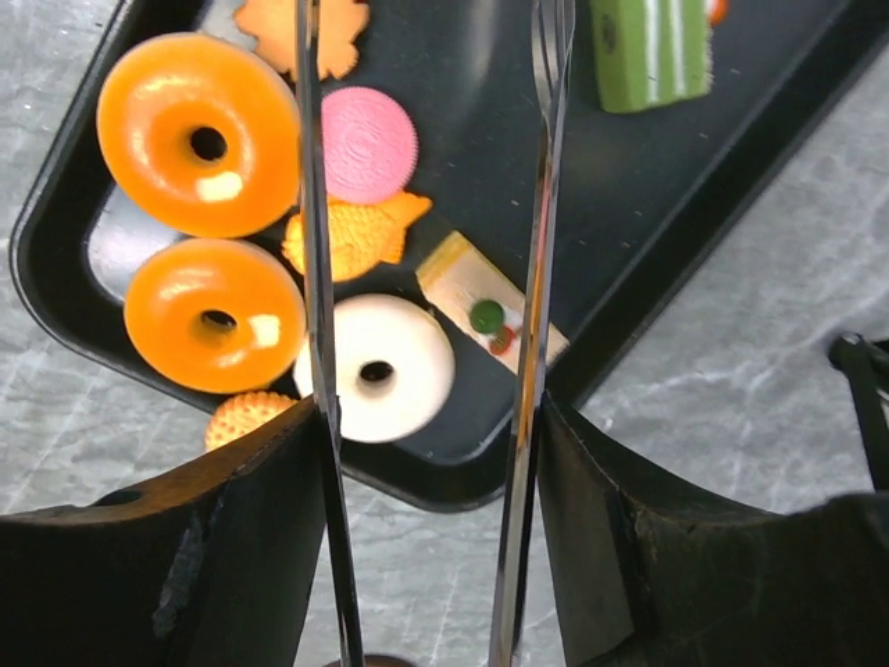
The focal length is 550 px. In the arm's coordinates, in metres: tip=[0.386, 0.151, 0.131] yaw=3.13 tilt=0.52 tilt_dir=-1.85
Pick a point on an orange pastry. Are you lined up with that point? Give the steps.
Orange pastry: at (199, 125)
Spot straight below the gripper: (410, 282)
Error right in the picture ≈ -0.073 m
Error up in the picture ≈ 0.069 m
Picture right, in the arm's axes = (cos(yaw), sin(yaw)) = (cos(3.13), sin(3.13)) = (-1.000, 0.012)
Picture up, in the arm's axes = (-sin(yaw), cos(yaw)) = (-0.012, -1.000)
Move = error right × picture right + error up × picture up = -0.073 × (-1.000, 0.012) + 0.069 × (-0.012, -1.000) = (0.072, -0.070) m
Goal = tip + move = (0.386, 0.151) + (0.072, -0.070) = (0.458, 0.081) m
Length of the move = √(0.072² + (-0.070)²) = 0.100 m
Lined up (within 0.02 m)? 0.100 ≥ 0.02, so no
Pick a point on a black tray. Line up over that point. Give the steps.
Black tray: at (659, 184)
Spot straight below the gripper: (410, 282)
Error right in the picture ≈ 0.119 m
Error up in the picture ≈ 0.041 m
Picture right, in the arm's axes = (cos(yaw), sin(yaw)) = (cos(3.13), sin(3.13)) = (-1.000, 0.012)
Picture up, in the arm's axes = (-sin(yaw), cos(yaw)) = (-0.012, -1.000)
Move = error right × picture right + error up × picture up = 0.119 × (-1.000, 0.012) + 0.041 × (-0.012, -1.000) = (-0.119, -0.040) m
Goal = tip + move = (0.386, 0.151) + (-0.119, -0.040) = (0.267, 0.111) m
Length of the move = √((-0.119)² + (-0.040)²) = 0.126 m
Lined up already (within 0.02 m)? 0.126 ≥ 0.02, so no
